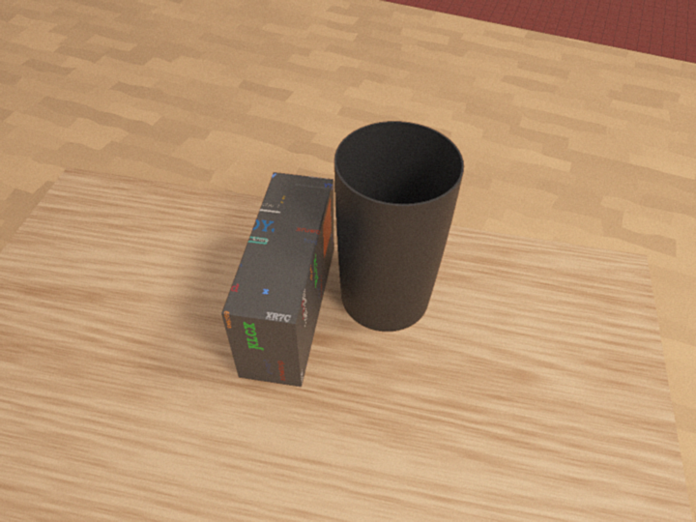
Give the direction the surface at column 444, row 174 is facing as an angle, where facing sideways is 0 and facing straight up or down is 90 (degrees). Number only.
1
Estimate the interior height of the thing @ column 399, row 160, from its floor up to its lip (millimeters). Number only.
100
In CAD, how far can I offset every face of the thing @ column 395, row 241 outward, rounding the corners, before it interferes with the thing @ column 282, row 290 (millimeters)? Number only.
7
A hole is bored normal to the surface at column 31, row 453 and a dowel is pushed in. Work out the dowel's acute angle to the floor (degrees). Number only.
90
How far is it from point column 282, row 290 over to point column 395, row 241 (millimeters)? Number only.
58
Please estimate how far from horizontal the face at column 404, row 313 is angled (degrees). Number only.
87
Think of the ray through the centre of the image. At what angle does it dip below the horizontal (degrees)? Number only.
50
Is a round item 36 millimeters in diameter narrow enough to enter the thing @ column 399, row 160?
yes
